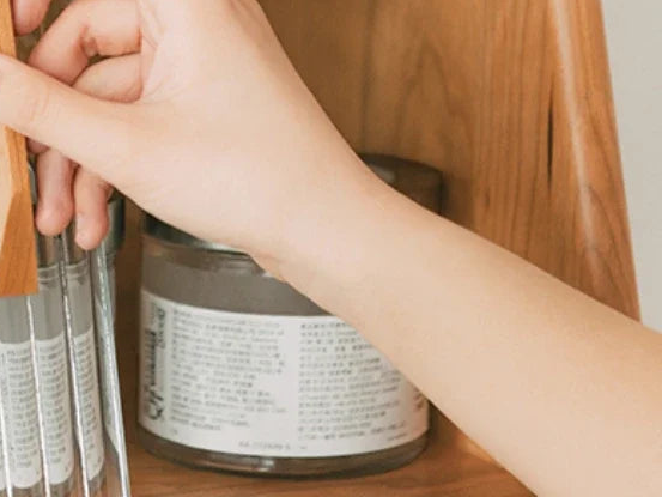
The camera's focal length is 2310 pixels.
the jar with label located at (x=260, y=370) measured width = 13.6 cm.
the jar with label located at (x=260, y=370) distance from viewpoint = 99.3 cm.
